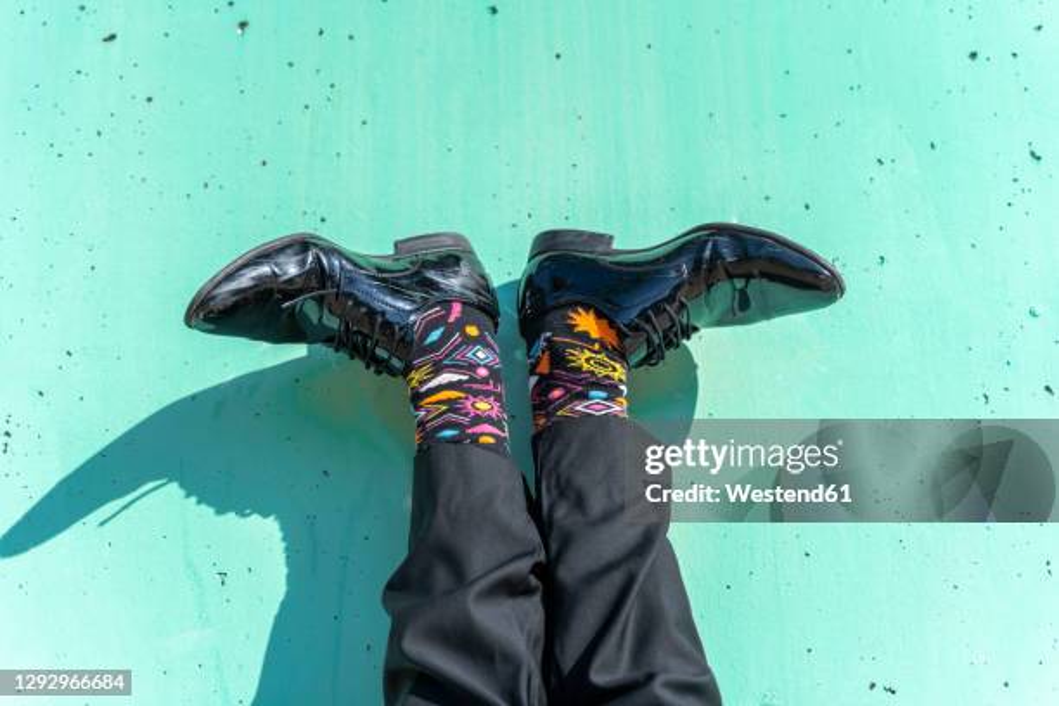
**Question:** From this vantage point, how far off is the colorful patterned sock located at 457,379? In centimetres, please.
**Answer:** 118.1 centimetres

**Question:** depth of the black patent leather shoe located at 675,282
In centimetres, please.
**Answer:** 123.4 centimetres

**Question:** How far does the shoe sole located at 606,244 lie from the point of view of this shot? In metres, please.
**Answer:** 1.277 metres

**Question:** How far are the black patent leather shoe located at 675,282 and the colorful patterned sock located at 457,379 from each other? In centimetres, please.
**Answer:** 21.7 centimetres

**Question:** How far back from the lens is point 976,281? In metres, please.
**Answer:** 1.336 metres

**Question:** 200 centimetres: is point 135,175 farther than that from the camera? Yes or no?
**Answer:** no

